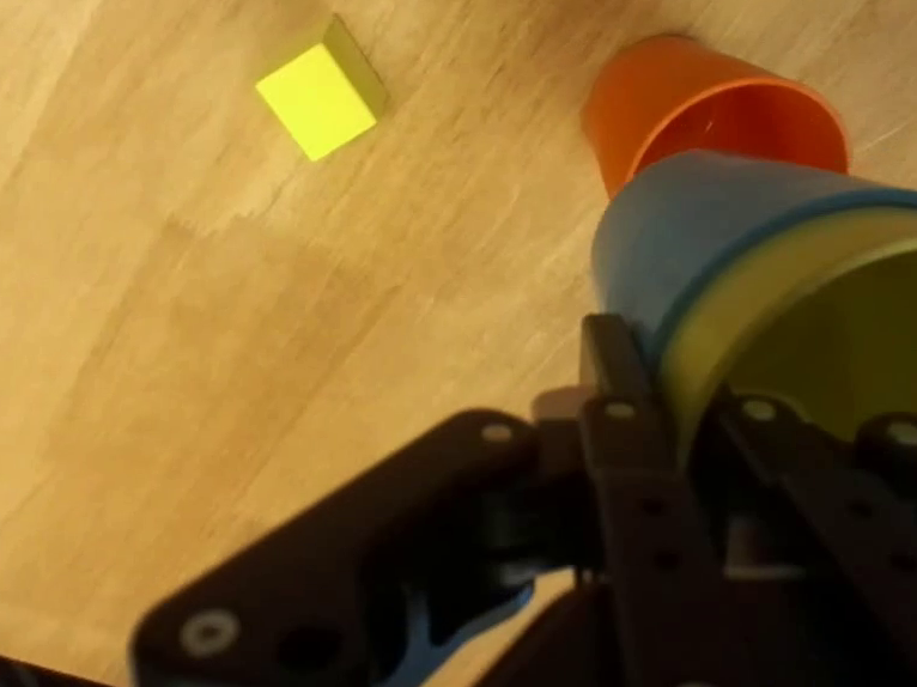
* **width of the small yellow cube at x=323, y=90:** 1.5 inches.
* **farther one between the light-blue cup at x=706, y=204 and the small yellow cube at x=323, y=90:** The small yellow cube.
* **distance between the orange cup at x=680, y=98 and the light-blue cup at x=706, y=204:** 3.9 inches.
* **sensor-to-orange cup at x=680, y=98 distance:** 10.3 inches.
